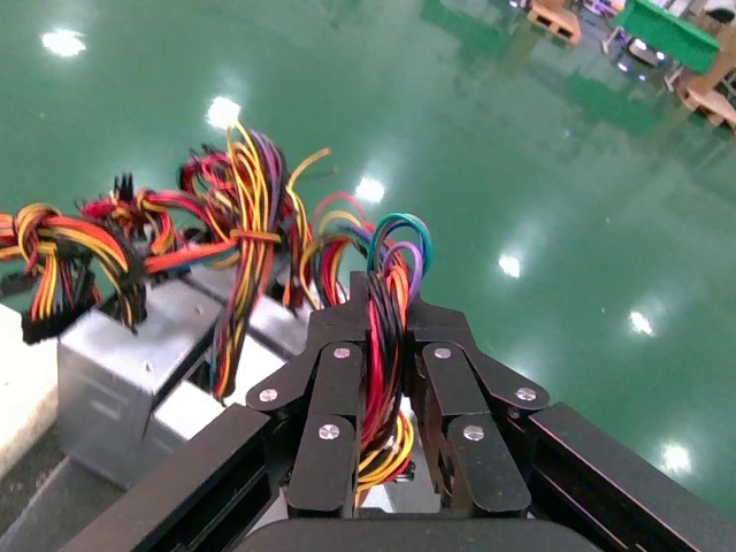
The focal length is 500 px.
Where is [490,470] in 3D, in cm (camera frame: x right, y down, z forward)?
(1.9, 3.1, 8.0)

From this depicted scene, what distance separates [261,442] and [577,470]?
0.055 meters

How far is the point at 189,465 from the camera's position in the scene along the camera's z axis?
0.080 m

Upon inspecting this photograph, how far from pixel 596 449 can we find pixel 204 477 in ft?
0.215

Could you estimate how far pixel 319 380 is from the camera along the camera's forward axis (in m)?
0.103

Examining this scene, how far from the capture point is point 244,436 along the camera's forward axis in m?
0.088

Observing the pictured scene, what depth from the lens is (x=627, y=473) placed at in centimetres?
8.1

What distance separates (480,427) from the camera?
9.0 cm

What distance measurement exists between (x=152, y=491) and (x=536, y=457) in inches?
2.68

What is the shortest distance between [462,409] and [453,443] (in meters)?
0.010

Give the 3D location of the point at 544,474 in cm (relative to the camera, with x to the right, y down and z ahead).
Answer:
(3.3, 3.7, 9.4)

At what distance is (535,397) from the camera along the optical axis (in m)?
0.100

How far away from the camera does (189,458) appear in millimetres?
82

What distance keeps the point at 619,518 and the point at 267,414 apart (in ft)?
0.202

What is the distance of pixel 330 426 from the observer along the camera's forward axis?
0.294ft

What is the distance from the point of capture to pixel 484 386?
10.4 cm

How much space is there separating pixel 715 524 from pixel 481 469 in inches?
1.29

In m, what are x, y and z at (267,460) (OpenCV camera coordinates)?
(-0.019, 0.035, 0.093)
